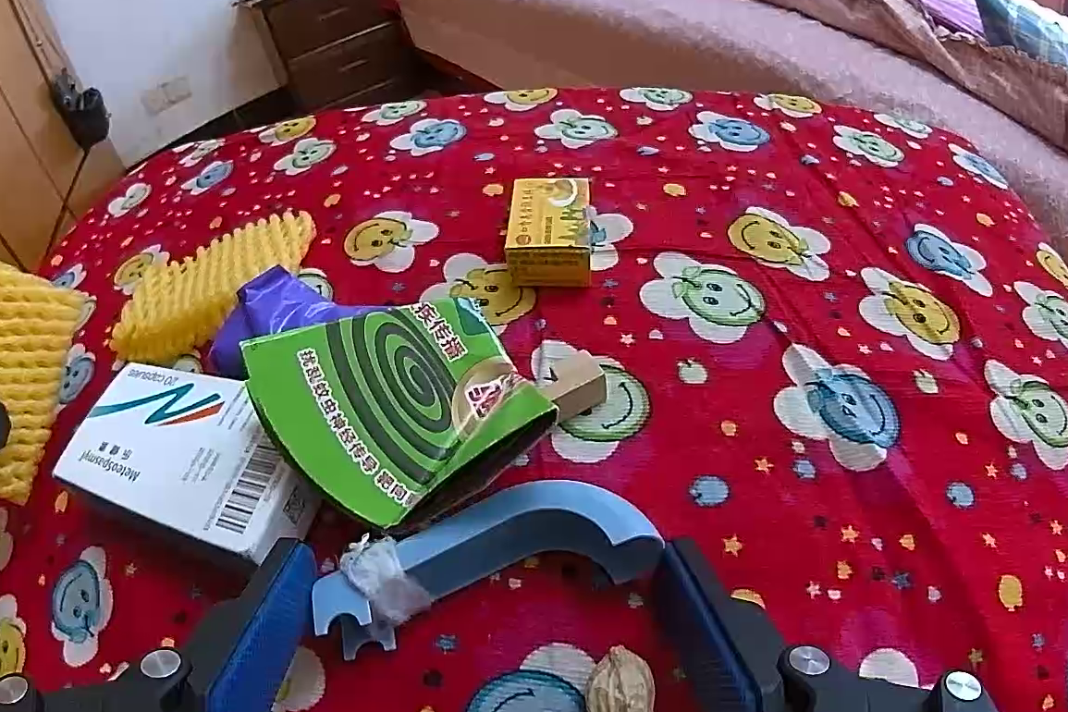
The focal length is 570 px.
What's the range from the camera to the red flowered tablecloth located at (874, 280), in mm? about 160 mm
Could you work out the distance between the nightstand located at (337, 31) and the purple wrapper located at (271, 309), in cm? about 175.0 cm
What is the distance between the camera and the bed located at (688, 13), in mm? about 705 mm
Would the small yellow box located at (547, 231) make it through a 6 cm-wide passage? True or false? true
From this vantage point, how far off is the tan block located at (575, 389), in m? about 0.146 m
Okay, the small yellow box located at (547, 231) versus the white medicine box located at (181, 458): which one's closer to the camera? the white medicine box
